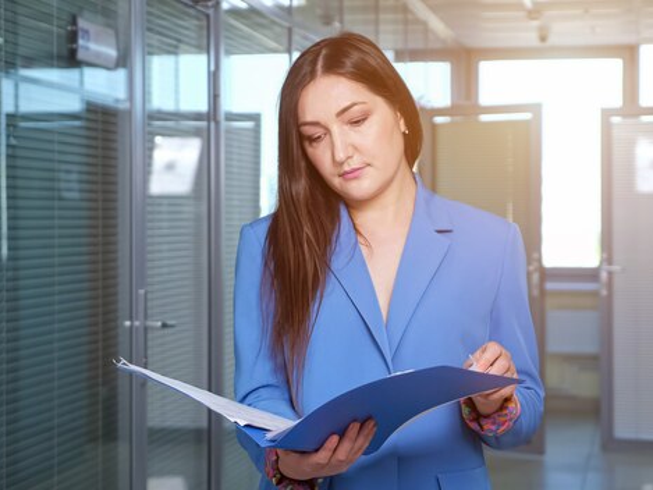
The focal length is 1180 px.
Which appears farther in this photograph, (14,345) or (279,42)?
(279,42)

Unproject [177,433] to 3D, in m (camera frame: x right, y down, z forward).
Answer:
(-0.53, 0.67, 4.20)

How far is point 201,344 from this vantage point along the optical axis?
4.42m

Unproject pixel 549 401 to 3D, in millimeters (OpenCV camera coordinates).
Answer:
(1802, 1267, 9506)

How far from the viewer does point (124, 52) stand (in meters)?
3.66

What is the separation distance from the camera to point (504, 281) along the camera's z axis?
1479mm

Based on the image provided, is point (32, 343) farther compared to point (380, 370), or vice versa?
point (32, 343)

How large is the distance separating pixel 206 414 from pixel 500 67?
21.6 ft

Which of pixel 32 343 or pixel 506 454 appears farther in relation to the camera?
pixel 506 454

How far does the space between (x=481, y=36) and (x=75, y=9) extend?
21.8 ft

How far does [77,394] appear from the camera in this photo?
3.41m

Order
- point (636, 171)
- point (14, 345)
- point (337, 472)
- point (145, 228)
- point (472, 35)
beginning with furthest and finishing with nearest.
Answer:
point (472, 35) → point (636, 171) → point (145, 228) → point (14, 345) → point (337, 472)

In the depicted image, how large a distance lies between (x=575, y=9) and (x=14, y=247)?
603 centimetres

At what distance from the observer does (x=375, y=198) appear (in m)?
1.53

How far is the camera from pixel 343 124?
1450mm

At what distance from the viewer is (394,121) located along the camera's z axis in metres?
1.50

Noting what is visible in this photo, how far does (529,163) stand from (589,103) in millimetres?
2523

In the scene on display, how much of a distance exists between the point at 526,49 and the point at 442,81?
1.57 m

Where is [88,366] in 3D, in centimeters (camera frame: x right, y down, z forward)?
(-70, 36, 348)

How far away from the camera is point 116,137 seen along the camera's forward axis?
3649mm

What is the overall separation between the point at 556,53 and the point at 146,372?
369 inches

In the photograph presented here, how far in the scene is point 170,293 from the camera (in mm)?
4123

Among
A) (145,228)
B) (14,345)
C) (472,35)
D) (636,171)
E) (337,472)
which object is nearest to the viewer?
(337,472)
